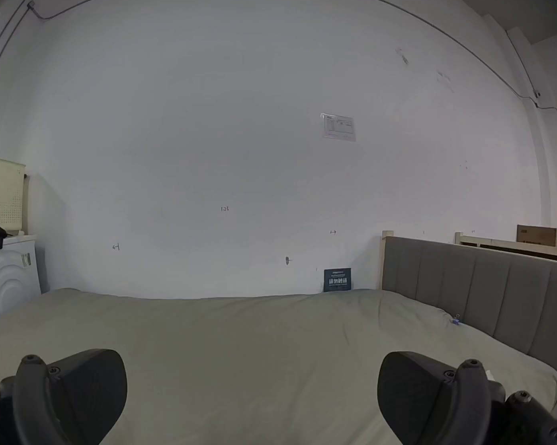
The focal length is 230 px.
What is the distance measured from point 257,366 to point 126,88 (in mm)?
1627

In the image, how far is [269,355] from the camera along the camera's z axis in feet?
1.886

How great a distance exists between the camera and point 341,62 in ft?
4.327

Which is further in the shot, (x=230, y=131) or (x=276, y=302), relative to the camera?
(x=230, y=131)

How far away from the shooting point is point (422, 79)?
4.809ft

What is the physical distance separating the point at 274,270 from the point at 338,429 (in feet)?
3.079

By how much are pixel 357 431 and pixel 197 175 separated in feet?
4.023

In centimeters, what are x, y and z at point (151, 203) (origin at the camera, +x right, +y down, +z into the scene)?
(-68.2, -11.3, 109.4)

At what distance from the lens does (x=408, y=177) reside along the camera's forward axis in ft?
4.605

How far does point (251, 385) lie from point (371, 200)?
1.223m

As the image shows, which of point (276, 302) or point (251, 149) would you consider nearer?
point (276, 302)

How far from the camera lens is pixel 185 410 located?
1.073ft

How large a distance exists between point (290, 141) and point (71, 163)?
1.372m

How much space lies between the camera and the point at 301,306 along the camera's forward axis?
98.4 cm

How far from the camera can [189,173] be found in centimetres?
113.5

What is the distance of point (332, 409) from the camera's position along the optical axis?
14.20 inches

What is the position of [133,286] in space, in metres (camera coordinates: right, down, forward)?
(-0.813, 0.354, 1.063)

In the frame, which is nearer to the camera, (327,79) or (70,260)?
(70,260)

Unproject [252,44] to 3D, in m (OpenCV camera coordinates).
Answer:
(-0.136, -1.185, 1.203)

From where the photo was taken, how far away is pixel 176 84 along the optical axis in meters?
1.115

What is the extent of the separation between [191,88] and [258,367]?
1.415 meters
